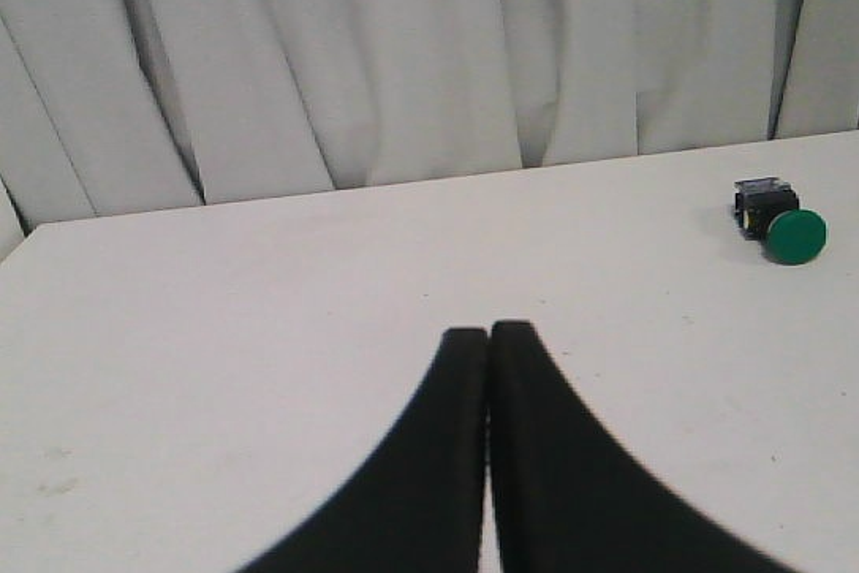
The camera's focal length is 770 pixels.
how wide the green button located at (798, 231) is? I'd put it at 0.036 metres.
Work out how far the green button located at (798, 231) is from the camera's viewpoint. Looks like 0.505 metres.
